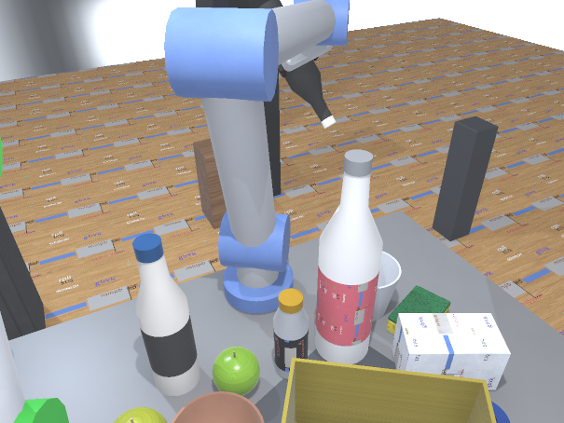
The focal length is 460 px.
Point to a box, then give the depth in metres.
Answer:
(450,346), 0.559 metres

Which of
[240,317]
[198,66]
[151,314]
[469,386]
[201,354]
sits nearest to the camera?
[198,66]

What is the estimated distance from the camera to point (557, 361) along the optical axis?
0.63 meters

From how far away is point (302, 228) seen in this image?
222.3cm

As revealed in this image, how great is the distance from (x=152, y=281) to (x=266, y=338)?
0.767 feet

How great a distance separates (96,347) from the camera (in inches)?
25.96

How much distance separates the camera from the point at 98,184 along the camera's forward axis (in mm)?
2601

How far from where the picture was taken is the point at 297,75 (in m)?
1.02

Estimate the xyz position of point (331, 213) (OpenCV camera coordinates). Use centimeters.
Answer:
(25.0, 1.2, 232.4)

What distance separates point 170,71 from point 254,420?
0.39 meters

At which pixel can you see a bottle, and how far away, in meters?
(290, 331), 0.557 meters

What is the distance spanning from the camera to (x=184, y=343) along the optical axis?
21.72 inches

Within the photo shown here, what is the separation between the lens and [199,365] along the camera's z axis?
0.63 meters

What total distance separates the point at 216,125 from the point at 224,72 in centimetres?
7.8

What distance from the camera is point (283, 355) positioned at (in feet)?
1.92

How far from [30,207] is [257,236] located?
2196mm

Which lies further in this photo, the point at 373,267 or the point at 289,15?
the point at 289,15

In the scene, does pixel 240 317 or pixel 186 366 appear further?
pixel 240 317

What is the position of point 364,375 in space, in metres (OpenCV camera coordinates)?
(0.088, 0.174, 0.485)
